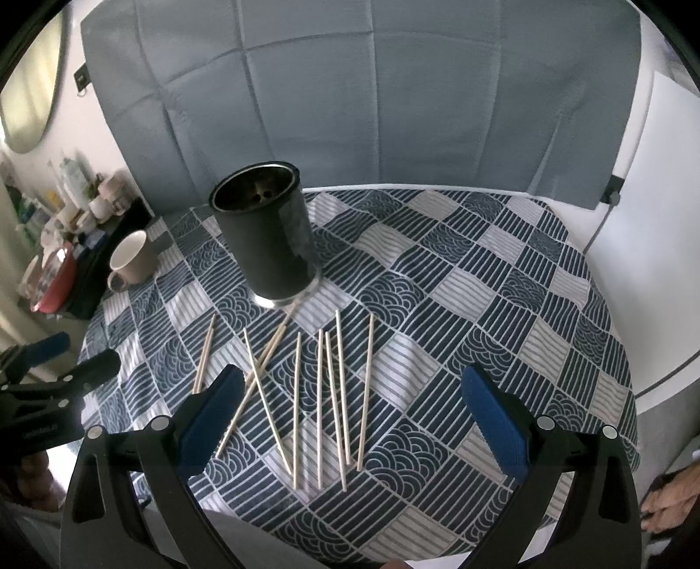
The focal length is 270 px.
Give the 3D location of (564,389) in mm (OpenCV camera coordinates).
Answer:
(290, 132, 256)

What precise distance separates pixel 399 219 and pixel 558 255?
0.321m

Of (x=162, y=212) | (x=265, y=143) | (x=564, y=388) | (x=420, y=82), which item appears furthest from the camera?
(x=162, y=212)

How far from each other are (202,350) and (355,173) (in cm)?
42.0

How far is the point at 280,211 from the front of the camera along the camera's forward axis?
0.261 meters

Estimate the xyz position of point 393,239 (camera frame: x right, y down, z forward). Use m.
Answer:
(0.074, -0.085, 0.431)

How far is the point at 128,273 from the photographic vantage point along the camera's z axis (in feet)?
1.238

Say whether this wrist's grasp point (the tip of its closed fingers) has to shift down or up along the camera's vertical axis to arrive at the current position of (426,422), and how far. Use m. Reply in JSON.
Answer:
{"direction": "down", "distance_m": 0.108}

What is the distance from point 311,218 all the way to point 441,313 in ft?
0.939

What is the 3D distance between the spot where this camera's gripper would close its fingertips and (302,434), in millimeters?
190

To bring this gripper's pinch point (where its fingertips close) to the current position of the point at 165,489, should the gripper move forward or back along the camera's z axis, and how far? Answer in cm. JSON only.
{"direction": "back", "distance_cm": 8.9}

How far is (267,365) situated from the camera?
31.9 cm

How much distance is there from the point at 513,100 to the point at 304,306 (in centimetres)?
51.3

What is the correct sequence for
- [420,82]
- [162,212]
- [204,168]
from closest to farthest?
1. [420,82]
2. [204,168]
3. [162,212]

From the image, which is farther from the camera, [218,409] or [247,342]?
[247,342]

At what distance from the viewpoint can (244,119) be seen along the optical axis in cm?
39.3

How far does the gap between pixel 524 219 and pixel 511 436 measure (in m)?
0.532

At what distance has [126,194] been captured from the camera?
0.475 m

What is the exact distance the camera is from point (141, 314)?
378 mm

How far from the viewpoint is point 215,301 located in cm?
38.5

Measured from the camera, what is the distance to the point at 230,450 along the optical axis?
0.255m

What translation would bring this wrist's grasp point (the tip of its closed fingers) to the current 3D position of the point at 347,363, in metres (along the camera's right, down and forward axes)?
(-0.003, 0.050, 0.186)

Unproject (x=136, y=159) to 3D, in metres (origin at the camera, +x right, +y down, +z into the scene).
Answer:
(-0.499, -0.310, 0.428)

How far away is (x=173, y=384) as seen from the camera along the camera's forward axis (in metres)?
0.305

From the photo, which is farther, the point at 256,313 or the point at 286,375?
the point at 256,313

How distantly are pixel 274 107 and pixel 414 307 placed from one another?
407 millimetres

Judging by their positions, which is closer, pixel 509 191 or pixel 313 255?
pixel 313 255
